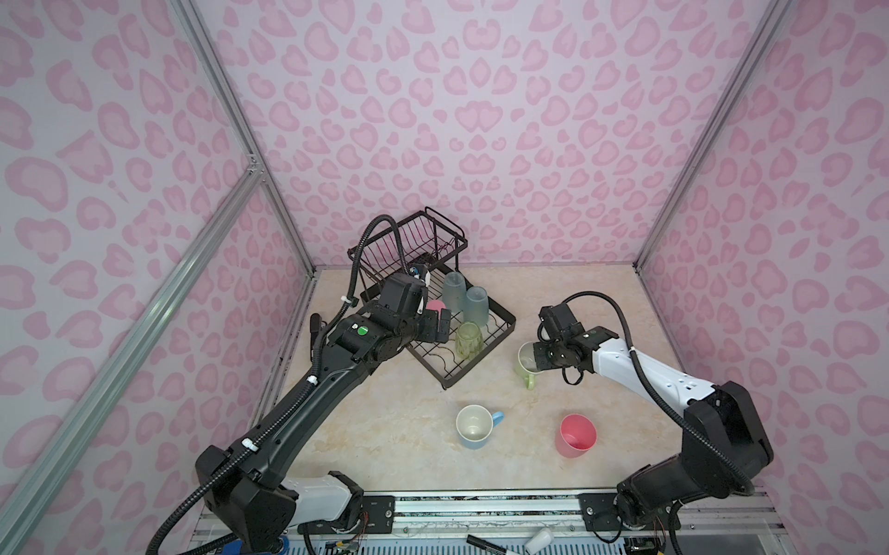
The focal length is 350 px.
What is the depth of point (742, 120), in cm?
82.5
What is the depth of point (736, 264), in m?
0.858
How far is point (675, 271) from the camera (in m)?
1.088
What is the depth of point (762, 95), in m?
0.769
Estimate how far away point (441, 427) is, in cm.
87.1
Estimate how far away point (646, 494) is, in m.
0.619
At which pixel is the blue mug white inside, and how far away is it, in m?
(474, 424), 0.860 m
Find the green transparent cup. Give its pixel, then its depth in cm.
(469, 339), 91.7 cm
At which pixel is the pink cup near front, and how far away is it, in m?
(576, 435), 0.848 m
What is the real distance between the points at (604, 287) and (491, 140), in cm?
61.5
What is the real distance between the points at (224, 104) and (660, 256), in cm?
131.6
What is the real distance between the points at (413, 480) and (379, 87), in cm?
93.5
